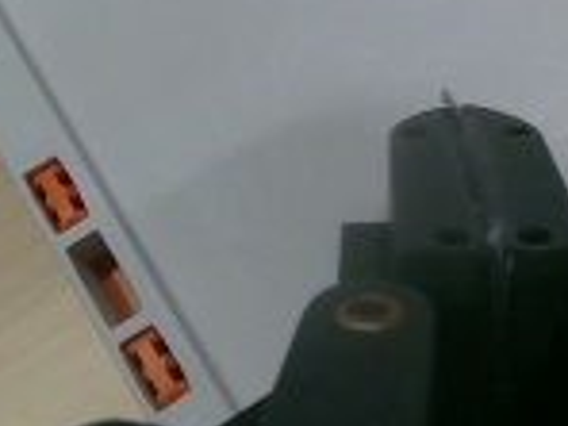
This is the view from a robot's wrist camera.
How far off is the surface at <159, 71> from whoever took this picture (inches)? 5.1 in.
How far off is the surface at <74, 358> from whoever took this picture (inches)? 11.1 in.
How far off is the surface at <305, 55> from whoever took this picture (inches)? 5.0 in.
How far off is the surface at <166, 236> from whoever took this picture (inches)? 4.6 in.
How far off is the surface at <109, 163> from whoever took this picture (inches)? 5.2 in.
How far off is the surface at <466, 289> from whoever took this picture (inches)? 3.0 in.
